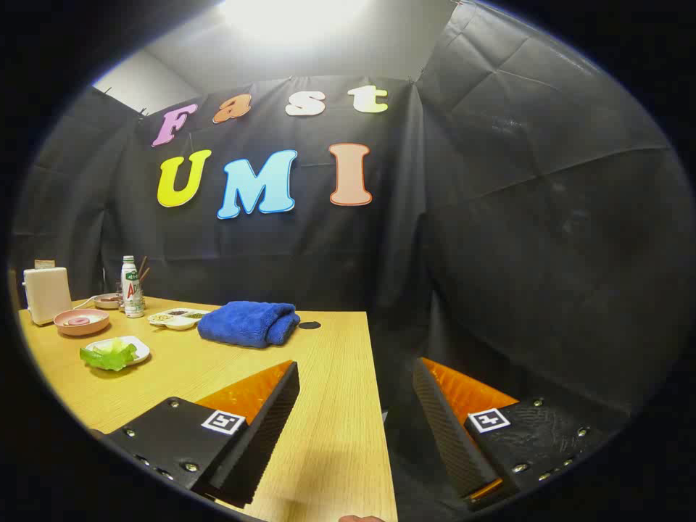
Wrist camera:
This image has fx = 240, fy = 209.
Give the depth of the point at column 317, row 244 relative to the camera.
Approximately 0.594 m
Check which of the point at column 239, row 204 and the point at column 323, row 397 is farther from the camera.
The point at column 239, row 204
Any idea how far the point at column 475, row 270 is from the point at column 396, row 136?
Approximately 0.456 m
Give the depth of the point at column 396, row 136 relative to the camera.
Approximately 0.565 m
I'd like the distance from the camera to the point at column 208, row 275.
Approximately 0.583 m
